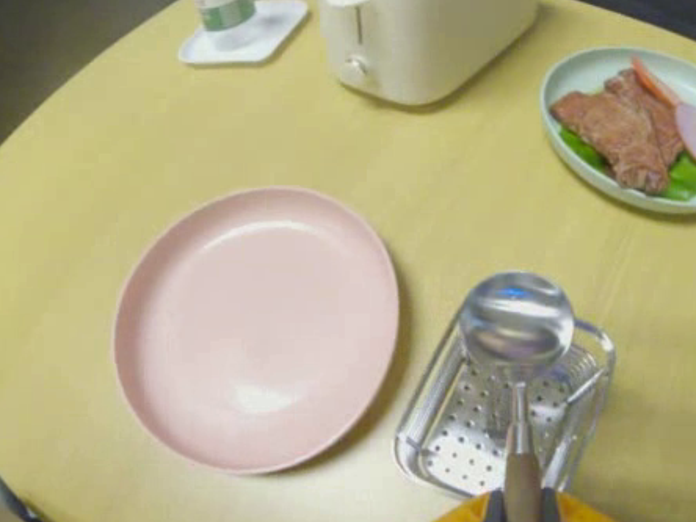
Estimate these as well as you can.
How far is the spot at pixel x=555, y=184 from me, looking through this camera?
37.2 cm
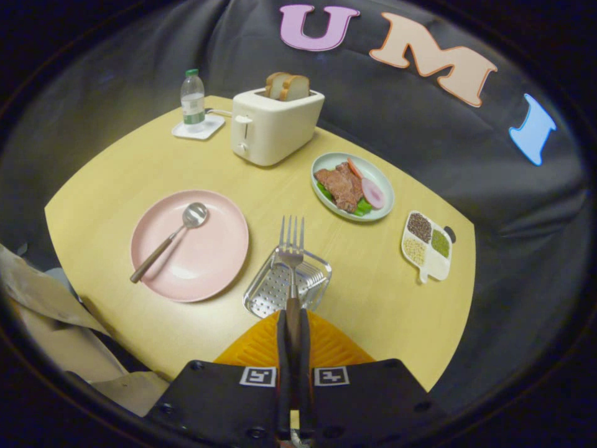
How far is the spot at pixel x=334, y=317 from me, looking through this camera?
30.5 cm
